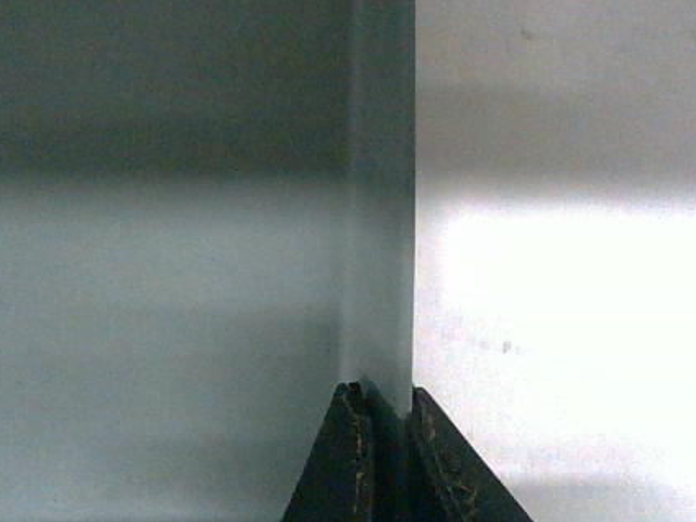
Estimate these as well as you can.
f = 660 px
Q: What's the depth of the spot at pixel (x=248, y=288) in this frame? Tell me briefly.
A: Roughly 106 millimeters from the viewpoint.
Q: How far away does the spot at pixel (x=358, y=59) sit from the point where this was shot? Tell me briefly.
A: 115 millimeters.
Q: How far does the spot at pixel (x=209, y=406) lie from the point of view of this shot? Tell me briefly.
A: Depth: 102 millimeters.
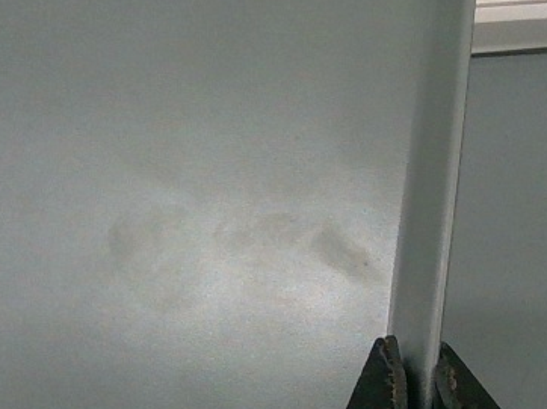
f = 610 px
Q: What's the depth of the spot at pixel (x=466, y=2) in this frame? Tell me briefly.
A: Roughly 101 millimeters from the viewpoint.
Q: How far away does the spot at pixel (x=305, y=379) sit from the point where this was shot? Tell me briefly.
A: 104 millimeters.
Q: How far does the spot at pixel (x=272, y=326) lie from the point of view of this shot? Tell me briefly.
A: Depth: 109 millimeters.
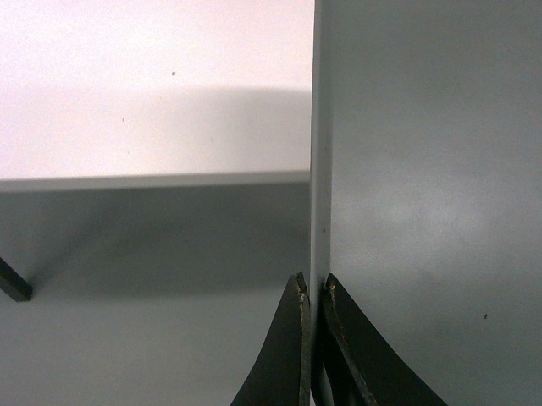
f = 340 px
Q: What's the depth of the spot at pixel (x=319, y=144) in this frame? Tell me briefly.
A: Roughly 116 millimeters from the viewpoint.
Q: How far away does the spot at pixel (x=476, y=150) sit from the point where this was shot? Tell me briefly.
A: 119 millimeters.
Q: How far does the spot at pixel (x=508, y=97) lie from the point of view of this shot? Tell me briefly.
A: Depth: 131 millimeters.
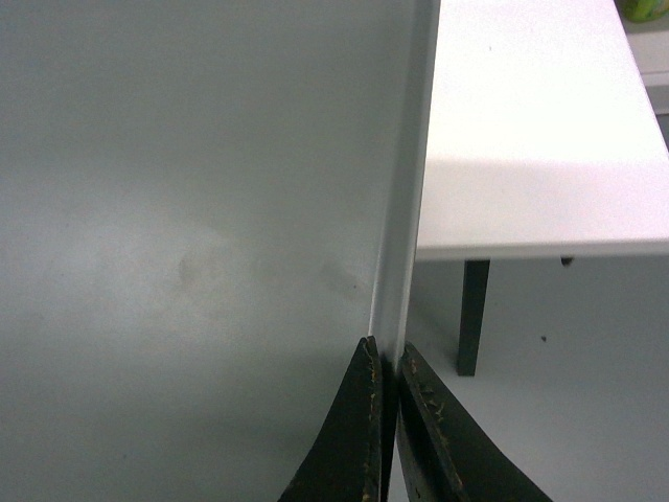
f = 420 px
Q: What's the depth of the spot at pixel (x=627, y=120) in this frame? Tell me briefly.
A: Roughly 279 millimeters from the viewpoint.
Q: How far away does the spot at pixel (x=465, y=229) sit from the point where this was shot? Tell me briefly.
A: 264 millimeters.
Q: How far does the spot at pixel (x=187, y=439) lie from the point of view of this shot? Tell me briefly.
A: Depth: 108 millimeters.
